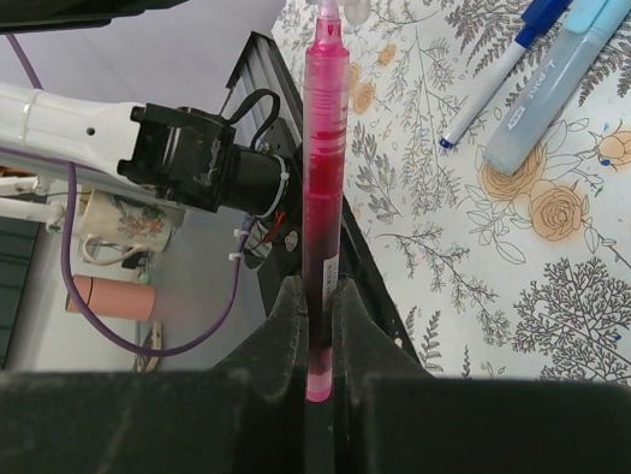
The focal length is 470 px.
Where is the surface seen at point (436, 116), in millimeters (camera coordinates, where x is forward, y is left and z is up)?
(312, -81, 81)

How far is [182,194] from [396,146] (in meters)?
0.18

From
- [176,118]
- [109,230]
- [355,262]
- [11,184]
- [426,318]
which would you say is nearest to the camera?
[426,318]

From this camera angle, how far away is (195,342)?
471 millimetres

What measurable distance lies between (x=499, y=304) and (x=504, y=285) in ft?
0.03

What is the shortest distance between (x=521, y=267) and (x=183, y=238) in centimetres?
62.2

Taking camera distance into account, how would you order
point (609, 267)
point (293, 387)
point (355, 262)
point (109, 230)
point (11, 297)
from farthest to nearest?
1. point (11, 297)
2. point (109, 230)
3. point (355, 262)
4. point (609, 267)
5. point (293, 387)

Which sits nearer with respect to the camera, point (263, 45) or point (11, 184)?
point (263, 45)

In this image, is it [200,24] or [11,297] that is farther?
[11,297]

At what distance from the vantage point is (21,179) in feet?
4.09

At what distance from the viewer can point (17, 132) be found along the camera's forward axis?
1.263 ft

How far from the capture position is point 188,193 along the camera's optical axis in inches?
15.79

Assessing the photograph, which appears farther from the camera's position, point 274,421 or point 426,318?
point 426,318

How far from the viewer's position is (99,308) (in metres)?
0.79

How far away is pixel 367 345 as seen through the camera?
0.09m

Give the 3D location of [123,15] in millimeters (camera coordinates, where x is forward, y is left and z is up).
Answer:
(129, 53, 61)

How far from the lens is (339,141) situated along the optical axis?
4.08 inches

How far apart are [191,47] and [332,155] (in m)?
0.64

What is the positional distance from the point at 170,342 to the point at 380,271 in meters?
0.48

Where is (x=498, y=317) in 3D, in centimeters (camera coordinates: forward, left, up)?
(24.0, -9.4, -4.1)

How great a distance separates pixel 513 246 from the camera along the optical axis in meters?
0.24

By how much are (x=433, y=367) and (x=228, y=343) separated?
0.30 m

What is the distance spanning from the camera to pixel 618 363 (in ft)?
0.62
